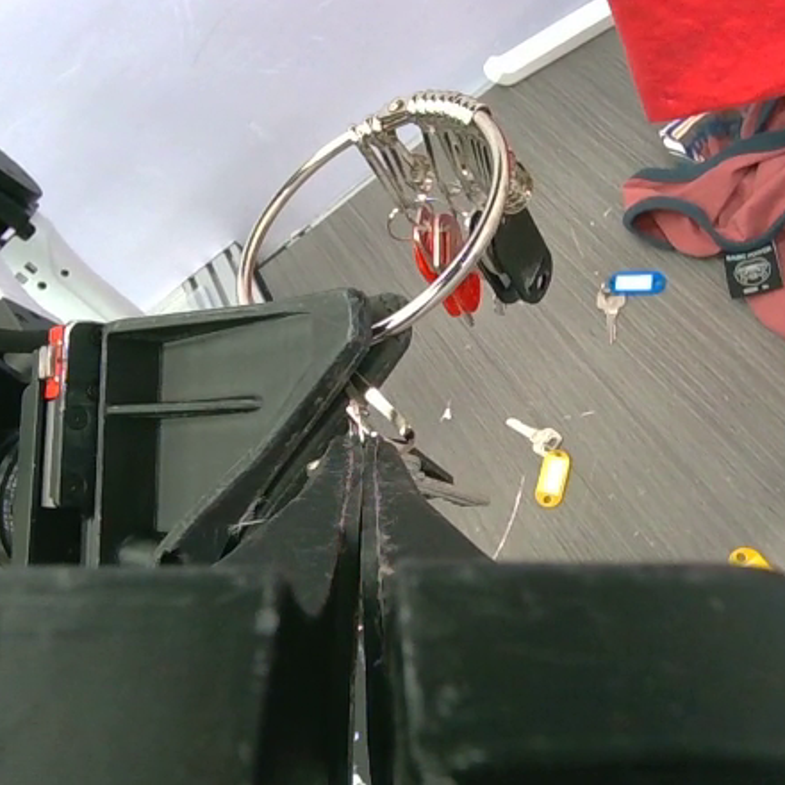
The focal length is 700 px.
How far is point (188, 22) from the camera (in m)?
0.691
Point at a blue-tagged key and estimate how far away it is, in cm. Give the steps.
Location: (627, 280)
Opposite edges: (607, 283), (664, 283)
Size in the image = 664 - 607 = 57 px
Physical size: about 4.8 cm
Distance = focal length * physical size / size in the image = 700 * 4.8 / 57 = 58.9 cm
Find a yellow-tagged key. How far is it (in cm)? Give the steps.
Location: (555, 462)
Opposite edges: (546, 507), (559, 450)
Size in the image = sqrt((559 - 546)^2 + (507 - 450)^2) = 58 px
Physical size: about 4.8 cm
Distance = focal length * physical size / size in the image = 700 * 4.8 / 58 = 57.9 cm
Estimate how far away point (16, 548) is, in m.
0.185
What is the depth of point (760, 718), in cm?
3.0
